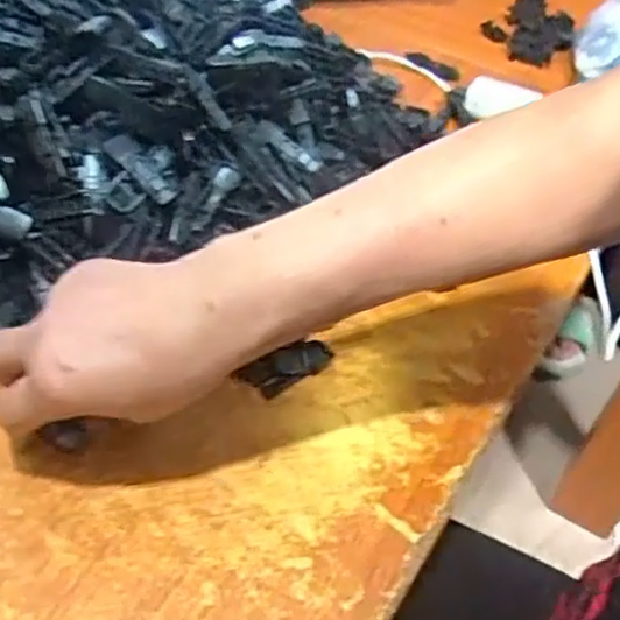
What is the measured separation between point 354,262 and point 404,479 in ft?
0.478

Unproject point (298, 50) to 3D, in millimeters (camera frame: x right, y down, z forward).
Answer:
(-9, -193, 581)

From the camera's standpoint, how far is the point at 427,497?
42.3 centimetres

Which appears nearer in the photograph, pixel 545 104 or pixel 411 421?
pixel 545 104

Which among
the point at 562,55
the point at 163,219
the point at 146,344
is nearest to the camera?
the point at 146,344

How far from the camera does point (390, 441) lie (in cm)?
44.5

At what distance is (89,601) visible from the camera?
366 millimetres

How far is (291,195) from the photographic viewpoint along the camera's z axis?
50.4 centimetres

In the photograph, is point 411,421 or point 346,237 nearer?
point 346,237

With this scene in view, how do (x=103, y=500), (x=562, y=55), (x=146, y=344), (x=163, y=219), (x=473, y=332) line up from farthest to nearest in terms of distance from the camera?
(x=562, y=55) > (x=473, y=332) > (x=163, y=219) > (x=103, y=500) > (x=146, y=344)

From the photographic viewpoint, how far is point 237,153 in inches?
19.57

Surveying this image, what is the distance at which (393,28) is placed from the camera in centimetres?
81.5

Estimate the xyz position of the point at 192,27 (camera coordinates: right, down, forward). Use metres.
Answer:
(-0.084, -0.201, 0.547)

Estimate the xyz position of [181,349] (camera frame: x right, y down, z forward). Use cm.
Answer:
(-5.7, 1.7, 33.9)

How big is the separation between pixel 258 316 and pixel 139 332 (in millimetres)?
53

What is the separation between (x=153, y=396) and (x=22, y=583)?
11.5 cm

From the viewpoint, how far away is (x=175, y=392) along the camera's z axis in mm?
347

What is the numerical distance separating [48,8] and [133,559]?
0.350 meters

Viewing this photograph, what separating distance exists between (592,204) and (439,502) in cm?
17.1

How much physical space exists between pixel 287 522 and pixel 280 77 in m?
0.305

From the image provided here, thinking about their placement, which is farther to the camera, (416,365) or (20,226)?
(416,365)

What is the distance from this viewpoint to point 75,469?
16.20 inches

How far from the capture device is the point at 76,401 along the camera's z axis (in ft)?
1.119
